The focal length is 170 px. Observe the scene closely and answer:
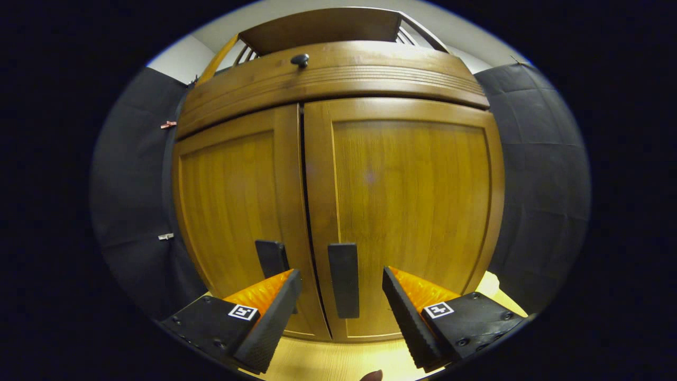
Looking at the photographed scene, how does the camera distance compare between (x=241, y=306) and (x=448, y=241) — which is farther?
(x=448, y=241)

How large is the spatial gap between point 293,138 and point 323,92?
78mm

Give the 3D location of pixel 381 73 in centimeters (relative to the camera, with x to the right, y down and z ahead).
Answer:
(5.7, -18.5, 16.7)

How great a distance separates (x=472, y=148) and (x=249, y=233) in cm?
33.0

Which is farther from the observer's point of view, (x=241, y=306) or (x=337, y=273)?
(x=337, y=273)

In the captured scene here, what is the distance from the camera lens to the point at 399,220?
7.36 inches

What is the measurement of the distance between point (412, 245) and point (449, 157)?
133 mm

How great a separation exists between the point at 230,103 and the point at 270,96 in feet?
0.232

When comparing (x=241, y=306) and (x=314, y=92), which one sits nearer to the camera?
(x=241, y=306)

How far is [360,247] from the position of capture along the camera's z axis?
19.6 centimetres

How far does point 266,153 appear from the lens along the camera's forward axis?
19.1 centimetres

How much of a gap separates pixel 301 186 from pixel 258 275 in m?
0.178

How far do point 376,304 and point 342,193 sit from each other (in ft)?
0.679

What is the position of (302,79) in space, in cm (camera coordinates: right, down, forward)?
(-5.0, -17.6, 17.5)

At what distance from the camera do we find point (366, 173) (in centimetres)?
18.3

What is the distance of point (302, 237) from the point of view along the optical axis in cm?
20.3

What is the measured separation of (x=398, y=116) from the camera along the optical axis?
0.556 feet

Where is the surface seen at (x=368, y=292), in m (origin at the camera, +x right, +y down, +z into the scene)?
(0.043, 0.162, 0.208)

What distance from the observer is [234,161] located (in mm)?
195

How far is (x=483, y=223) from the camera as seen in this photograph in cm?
17.6

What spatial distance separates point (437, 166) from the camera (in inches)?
6.85
